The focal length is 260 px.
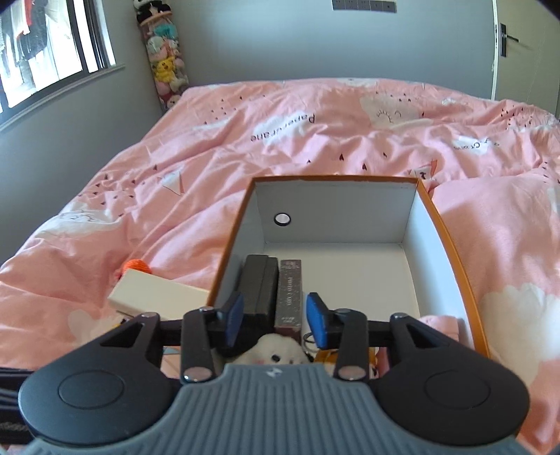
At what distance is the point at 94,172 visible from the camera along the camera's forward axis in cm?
130.7

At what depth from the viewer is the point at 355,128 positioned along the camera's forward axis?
0.594 meters

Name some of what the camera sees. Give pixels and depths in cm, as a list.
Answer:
- plush toy (277, 354): 19.7 cm

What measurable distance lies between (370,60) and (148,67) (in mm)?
1641

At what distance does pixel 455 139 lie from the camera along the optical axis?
550 millimetres

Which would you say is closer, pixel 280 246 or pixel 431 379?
pixel 431 379

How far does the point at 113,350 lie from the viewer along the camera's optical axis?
57 millimetres

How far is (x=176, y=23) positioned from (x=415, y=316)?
2.270m

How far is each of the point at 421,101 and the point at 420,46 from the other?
3.534 feet

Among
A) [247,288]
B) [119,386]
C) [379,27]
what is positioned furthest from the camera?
[379,27]

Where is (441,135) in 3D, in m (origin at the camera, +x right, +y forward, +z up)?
(0.442, 0.561, 0.268)

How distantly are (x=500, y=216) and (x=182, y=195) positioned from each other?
53.8 cm

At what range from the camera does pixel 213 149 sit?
61.0cm

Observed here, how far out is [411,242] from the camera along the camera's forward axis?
318 mm

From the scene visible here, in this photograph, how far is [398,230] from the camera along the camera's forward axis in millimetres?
343

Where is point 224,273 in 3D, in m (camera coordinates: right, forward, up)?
(-0.044, 0.222, -0.032)

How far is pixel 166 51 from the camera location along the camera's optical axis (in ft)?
4.763

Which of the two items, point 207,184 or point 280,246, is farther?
point 207,184
